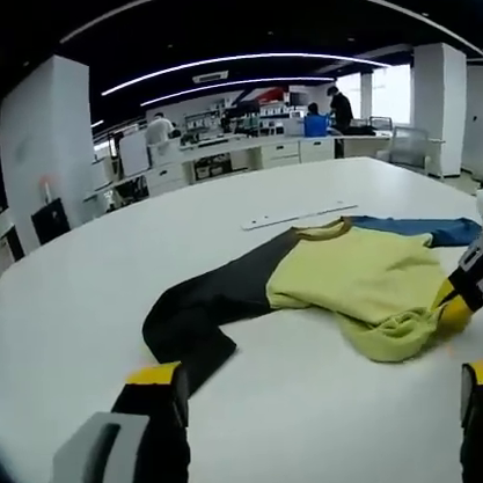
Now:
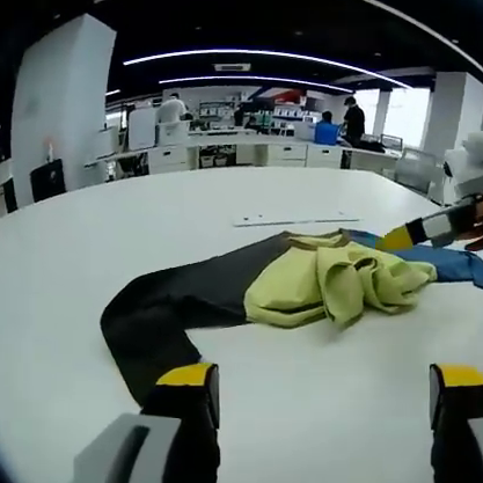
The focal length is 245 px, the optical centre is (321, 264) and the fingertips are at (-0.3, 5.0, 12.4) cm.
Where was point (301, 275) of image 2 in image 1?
[314, 263]
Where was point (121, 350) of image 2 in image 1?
[163, 350]
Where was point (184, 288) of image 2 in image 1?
[211, 291]
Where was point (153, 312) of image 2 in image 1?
[188, 314]
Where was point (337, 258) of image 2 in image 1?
[344, 244]
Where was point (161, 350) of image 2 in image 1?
[201, 345]
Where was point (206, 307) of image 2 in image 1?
[234, 303]
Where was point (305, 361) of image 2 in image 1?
[329, 339]
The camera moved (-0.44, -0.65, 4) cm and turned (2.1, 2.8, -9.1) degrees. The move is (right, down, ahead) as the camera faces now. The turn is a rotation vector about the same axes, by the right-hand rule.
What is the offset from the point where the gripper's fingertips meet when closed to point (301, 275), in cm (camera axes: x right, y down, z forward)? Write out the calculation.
In image 1: (314, 263)
Lens distortion: small
Without the rotation = (314, 263) rotated by (-2.1, -2.8, 9.1) degrees = (302, 270)
Disparity in y = 270 − 275 = -5 px, too small to triangulate
Estimated depth ≈ 34.5 cm
Right of the camera = (x − centre x) × depth ÷ focal length = (301 − 321) × 34.5 ÷ 245 = -2.8 cm
Down from the camera = (y − centre y) × depth ÷ focal length = (275 − 264) × 34.5 ÷ 245 = 1.5 cm
Offset = (right, down, depth) − fingertips = (-2.8, 1.5, 34.5) − (-0.3, 5.0, 12.4) = (-2.5, -3.5, 22.1) cm
Would closing now pinch that exact spot? no
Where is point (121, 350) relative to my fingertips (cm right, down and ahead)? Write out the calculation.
In image 1: (163, 350)
Lens distortion: too large to triangulate
Estimated depth ≈ 17.7 cm
Right of the camera ≈ -20.7 cm
Down from the camera ≈ 8.8 cm
Offset = (right, down, depth) − fingertips = (-20.7, 8.8, 17.7) − (-0.3, 5.0, 12.4) = (-20.4, 3.8, 5.3) cm
Would closing now pinch that exact spot? no
